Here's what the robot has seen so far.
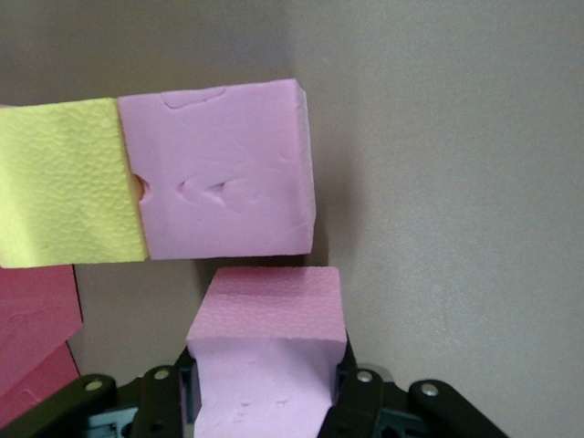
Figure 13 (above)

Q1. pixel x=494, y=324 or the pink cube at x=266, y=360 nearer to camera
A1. The pink cube at x=266, y=360

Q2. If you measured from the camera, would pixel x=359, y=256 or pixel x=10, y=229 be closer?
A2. Pixel x=10, y=229

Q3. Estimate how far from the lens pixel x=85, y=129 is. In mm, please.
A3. 120 millimeters

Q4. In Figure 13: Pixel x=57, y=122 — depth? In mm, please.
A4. 120 millimeters

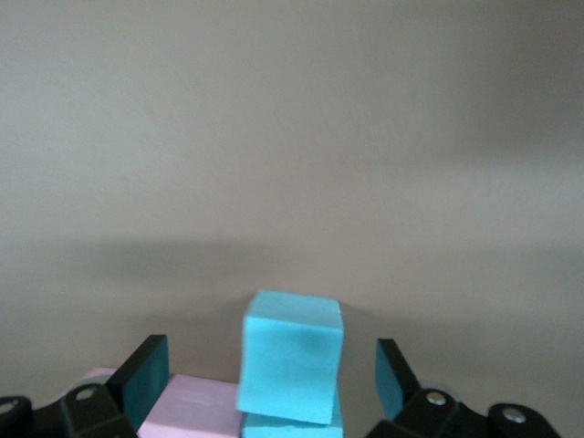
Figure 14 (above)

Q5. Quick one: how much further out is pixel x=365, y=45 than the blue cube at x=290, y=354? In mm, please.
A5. 36 millimeters

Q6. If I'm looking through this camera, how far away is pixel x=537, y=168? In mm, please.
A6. 242 millimeters

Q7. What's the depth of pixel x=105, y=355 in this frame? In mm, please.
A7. 278 millimeters

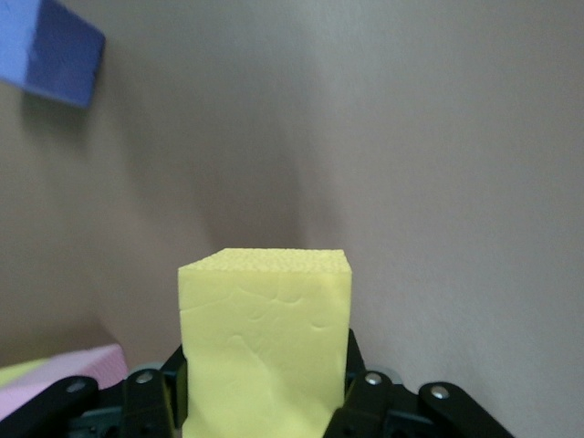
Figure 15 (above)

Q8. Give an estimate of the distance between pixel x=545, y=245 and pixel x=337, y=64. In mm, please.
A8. 190 millimeters

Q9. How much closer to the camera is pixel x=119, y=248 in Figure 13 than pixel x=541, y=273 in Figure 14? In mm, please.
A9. 117 millimeters

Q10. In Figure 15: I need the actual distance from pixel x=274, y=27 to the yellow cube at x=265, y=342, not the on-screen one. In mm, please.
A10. 225 millimeters

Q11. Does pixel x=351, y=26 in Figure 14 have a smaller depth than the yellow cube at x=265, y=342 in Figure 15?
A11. No

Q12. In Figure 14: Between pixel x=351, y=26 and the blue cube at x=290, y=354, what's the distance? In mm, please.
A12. 218 millimeters

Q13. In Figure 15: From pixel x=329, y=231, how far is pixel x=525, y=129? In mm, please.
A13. 148 millimeters

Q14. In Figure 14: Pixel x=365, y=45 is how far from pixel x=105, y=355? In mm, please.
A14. 304 millimeters

